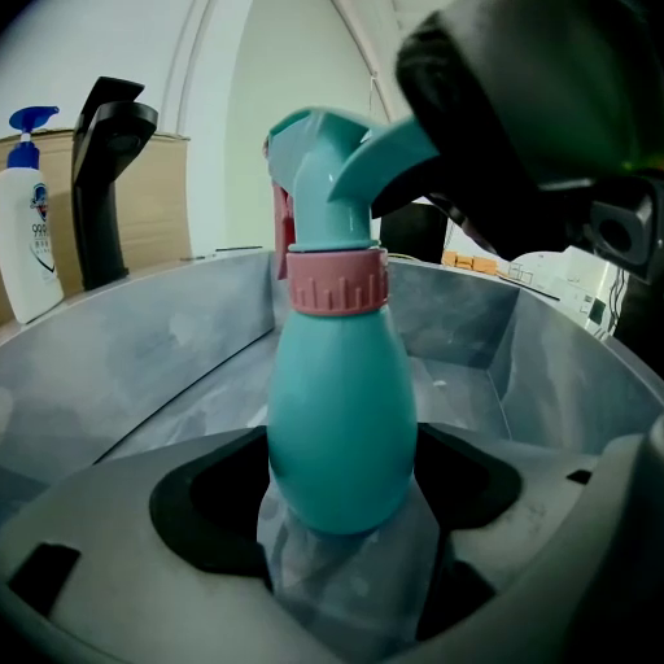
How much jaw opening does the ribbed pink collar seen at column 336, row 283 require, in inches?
0.6
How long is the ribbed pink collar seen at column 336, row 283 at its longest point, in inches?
1.1
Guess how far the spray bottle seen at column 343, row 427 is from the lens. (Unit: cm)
5.2
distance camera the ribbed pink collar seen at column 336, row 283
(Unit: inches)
1.9
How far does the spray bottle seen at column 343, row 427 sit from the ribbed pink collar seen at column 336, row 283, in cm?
4.0
